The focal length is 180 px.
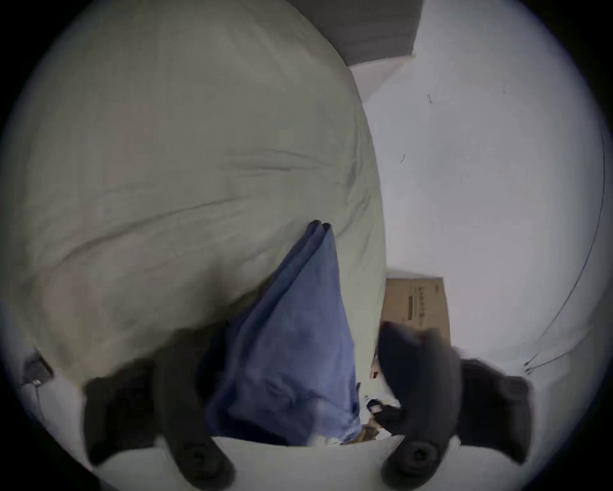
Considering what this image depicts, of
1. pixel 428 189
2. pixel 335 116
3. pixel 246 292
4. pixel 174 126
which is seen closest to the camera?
pixel 174 126

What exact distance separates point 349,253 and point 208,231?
277mm

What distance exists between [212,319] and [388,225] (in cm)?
124.0

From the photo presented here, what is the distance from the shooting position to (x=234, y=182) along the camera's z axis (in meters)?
0.101

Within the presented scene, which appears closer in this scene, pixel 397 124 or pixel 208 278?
pixel 208 278

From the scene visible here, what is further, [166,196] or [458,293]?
[458,293]

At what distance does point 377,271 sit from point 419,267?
29.73 inches

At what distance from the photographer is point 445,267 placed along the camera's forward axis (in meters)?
1.125

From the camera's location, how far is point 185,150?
0.070m

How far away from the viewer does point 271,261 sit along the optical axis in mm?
132

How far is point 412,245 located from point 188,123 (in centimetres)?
136.0

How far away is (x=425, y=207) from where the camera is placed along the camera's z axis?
0.973 metres

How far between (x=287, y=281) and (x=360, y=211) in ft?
1.125

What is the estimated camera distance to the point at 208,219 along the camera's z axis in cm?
8.6

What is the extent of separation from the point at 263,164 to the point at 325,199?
12.0 centimetres

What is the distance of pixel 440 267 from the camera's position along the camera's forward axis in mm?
1143

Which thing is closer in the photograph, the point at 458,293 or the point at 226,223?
the point at 226,223

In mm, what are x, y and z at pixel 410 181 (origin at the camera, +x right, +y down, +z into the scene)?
(617, -386, 931)

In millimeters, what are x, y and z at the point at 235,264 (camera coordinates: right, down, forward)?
(-42, 11, 102)

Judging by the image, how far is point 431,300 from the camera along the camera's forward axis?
107.3 cm

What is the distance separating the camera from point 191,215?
0.250 ft

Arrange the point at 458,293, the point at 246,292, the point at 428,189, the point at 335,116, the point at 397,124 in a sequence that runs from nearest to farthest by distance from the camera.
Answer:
the point at 246,292 < the point at 335,116 < the point at 397,124 < the point at 428,189 < the point at 458,293

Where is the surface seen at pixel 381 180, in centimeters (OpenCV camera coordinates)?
(45.4, -40.1, 100.2)
